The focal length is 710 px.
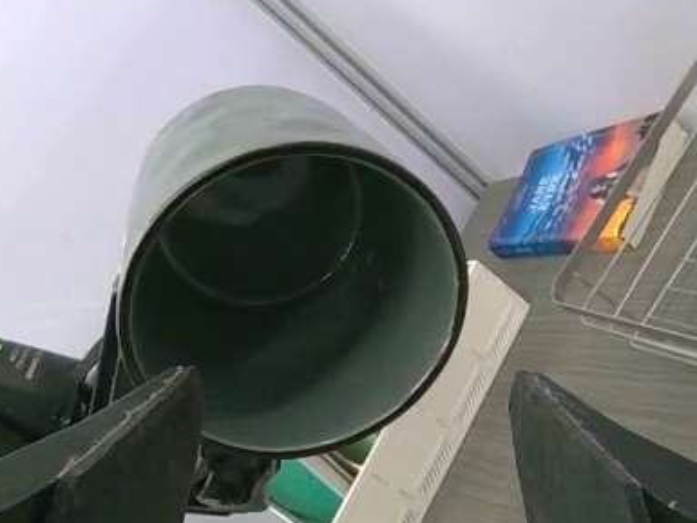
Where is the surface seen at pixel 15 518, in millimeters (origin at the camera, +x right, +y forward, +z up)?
(-34, 72, -26)

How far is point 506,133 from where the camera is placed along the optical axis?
0.918 m

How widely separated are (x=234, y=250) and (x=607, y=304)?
0.519 meters

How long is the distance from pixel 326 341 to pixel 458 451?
0.522 meters

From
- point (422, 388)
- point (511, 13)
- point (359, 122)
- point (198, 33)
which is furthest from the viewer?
point (359, 122)

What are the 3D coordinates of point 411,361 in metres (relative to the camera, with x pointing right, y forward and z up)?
(0.018, 0.204, -0.029)

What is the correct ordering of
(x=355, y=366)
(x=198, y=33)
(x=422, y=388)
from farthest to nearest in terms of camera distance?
(x=198, y=33), (x=355, y=366), (x=422, y=388)

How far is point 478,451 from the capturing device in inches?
27.17

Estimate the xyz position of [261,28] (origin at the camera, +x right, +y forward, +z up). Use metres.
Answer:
(-0.109, 0.909, 0.293)

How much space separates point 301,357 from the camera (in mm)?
233

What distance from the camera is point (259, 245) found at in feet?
0.805

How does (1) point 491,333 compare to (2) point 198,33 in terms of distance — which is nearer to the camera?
(1) point 491,333

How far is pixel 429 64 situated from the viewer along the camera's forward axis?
88.1 cm

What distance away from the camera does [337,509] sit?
0.691 m

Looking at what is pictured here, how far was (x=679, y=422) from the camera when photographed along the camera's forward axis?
1.742 ft

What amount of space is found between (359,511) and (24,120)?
1.783 feet

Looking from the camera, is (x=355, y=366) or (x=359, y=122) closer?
(x=355, y=366)

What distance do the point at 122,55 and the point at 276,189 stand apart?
670mm

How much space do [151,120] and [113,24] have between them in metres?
0.113

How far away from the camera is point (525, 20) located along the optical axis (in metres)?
0.735

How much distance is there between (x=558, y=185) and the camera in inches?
32.10

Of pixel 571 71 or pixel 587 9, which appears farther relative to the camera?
pixel 571 71

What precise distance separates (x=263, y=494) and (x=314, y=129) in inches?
6.00
